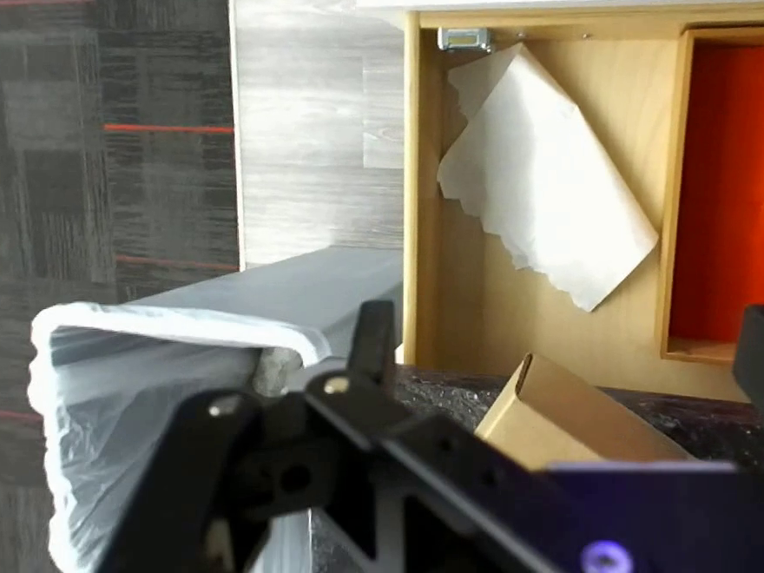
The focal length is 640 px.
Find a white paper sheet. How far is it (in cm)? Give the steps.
Position in the image: (549, 181)
Opposite edges: (482, 225), (591, 128)
Apparent size = √((591 - 482)² + (225 - 128)²) = 146 px
Real size ≈ 13.1 cm
Distance from the camera = focal length · real size / apparent size = 640 · 13.1 / 146 = 57.4 cm
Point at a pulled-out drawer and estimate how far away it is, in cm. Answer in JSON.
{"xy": [414, 191], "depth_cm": 54.0}
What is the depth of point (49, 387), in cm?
76.7
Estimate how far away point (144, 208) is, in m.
1.576
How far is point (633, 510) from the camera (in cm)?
8.6
